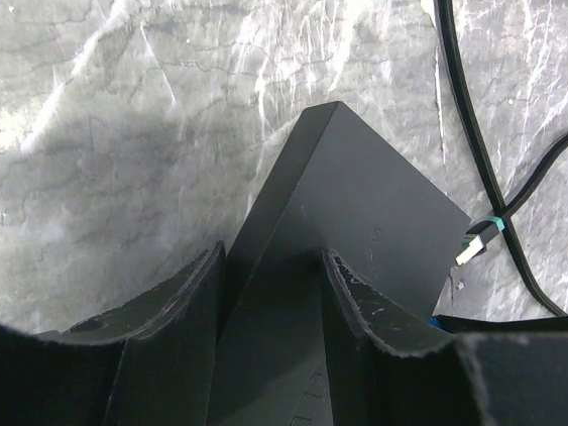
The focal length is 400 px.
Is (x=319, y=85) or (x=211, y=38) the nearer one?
(x=211, y=38)

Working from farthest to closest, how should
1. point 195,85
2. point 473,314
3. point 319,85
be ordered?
point 473,314 > point 319,85 > point 195,85

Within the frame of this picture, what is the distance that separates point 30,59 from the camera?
0.120 m

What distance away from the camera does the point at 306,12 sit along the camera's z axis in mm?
166

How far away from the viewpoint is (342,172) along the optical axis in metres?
0.152

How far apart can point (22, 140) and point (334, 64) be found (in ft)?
0.409

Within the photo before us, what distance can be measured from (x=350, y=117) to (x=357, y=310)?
3.47 inches

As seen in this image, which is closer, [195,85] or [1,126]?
[1,126]

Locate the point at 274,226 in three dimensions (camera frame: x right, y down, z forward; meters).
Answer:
(-0.003, 0.005, 0.140)

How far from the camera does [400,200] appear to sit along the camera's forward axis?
0.168 meters

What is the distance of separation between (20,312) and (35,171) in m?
0.045

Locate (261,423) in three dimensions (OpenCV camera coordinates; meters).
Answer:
(-0.008, 0.078, 0.147)

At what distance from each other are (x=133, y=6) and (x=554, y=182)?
294 millimetres

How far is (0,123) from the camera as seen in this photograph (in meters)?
0.118

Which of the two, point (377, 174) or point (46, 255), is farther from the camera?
point (377, 174)

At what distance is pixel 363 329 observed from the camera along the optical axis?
75 millimetres

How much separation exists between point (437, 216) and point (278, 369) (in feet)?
0.324

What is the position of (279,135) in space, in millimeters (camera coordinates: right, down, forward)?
(-2, -32, 165)

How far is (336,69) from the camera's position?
0.176 m

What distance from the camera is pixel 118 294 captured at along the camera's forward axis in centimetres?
13.9

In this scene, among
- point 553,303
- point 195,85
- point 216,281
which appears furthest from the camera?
point 553,303

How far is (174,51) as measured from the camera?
14.1 centimetres

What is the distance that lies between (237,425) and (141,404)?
90 mm
